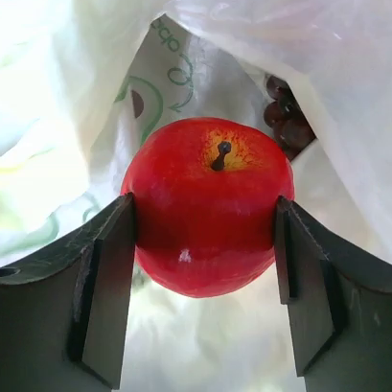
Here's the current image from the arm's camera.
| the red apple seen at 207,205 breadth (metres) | 0.06 |
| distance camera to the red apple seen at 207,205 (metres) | 0.13 |
